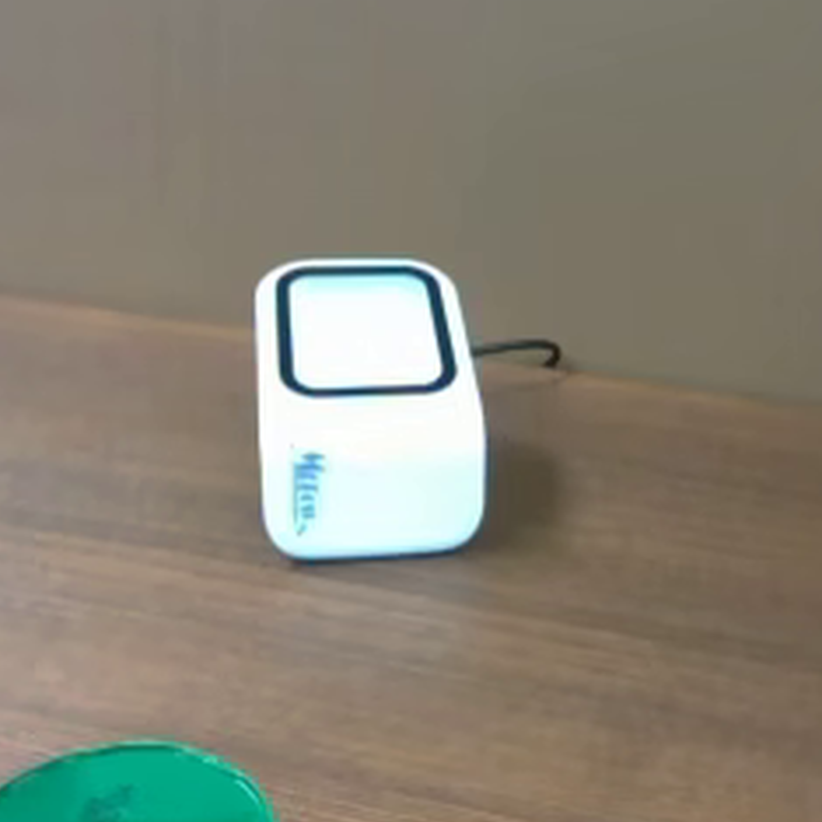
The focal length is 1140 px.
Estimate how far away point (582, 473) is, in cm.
53.7
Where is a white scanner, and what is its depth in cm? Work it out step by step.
Location: (372, 407)
Edges: (258, 411), (482, 404)
Size in pixels = √((482 - 258)² + (411 - 404)²) = 224 px
True size ≈ 8.8 cm
Depth = focal length · true size / size in pixels = 1140 · 8.8 / 224 = 44.8 cm
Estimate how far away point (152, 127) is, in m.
0.640
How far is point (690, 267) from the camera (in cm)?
60.9
